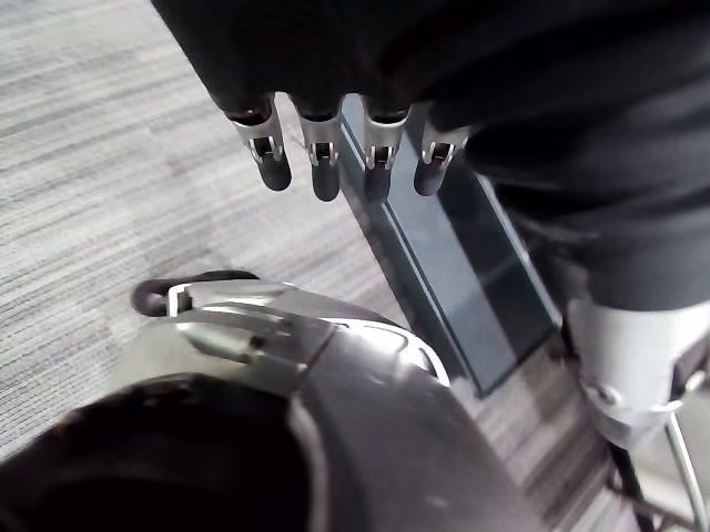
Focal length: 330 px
**Question:** Check: pixel 560,191 nearer than 10 centimetres to camera?
**Answer:** yes

**Question:** Give the depth of pixel 574,166 relative to the camera.
**Answer:** 6.1 centimetres

**Question:** Pixel 43,446 is how far from the camera?
**Answer:** 13.5 centimetres

**Question:** what is distance of pixel 647,329 to the camera
**Answer:** 8.3 centimetres

**Question:** what is distance between pixel 195,182 and pixel 43,446
**Answer:** 50.9 centimetres

